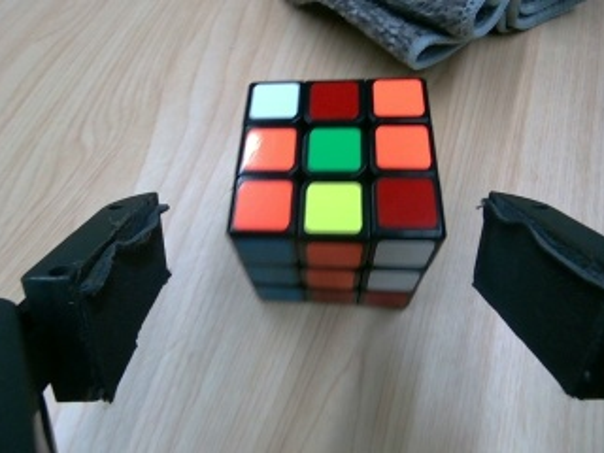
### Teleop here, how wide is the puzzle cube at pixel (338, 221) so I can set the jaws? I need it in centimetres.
around 5.4 cm

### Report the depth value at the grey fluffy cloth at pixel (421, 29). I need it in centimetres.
around 17.2 cm

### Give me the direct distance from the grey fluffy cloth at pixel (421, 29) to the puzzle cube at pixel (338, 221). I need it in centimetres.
around 11.5 cm

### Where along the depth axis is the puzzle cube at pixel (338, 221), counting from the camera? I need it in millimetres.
around 104 mm

